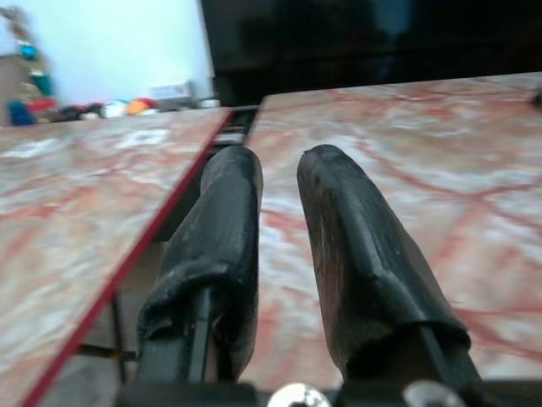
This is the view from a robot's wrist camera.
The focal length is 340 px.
How far from the camera would you say the spot at pixel <406, 378> is?
2.6in.
Let me know how far beyond the spot at pixel <447, 323> the spot at pixel <107, 168> sits along the viewing direction.
21.9in.
How far away from the viewer does the spot at pixel <462, 315> sit?
9.9in.
Going by depth from the camera, is the spot at pixel <213, 124> the nearer one relative to the spot at pixel <451, 142>? True or false?
False.
